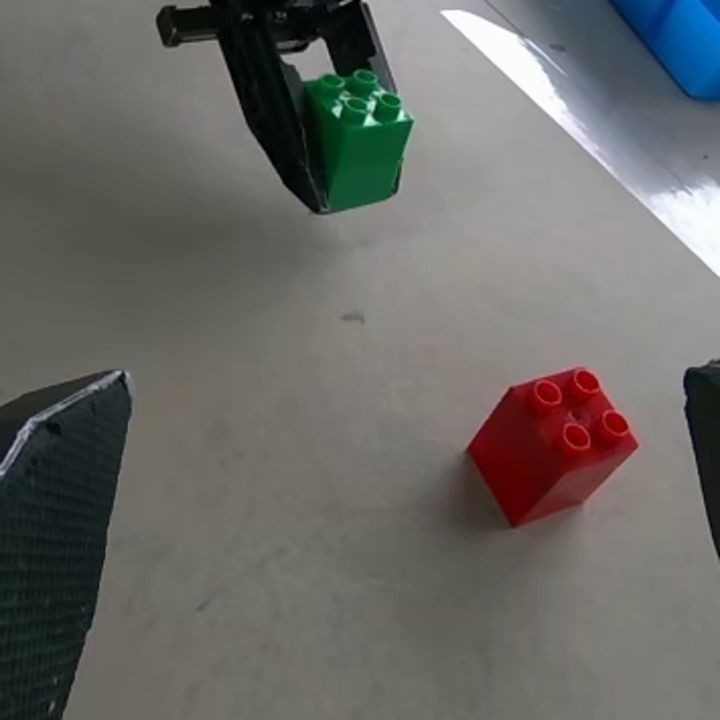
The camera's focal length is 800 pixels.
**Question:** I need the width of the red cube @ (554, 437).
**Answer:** 4.5 centimeters.

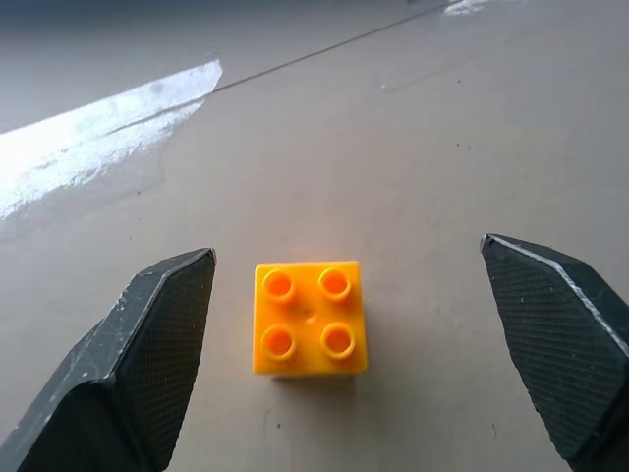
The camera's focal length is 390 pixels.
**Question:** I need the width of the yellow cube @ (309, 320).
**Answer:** 3.2 centimeters.

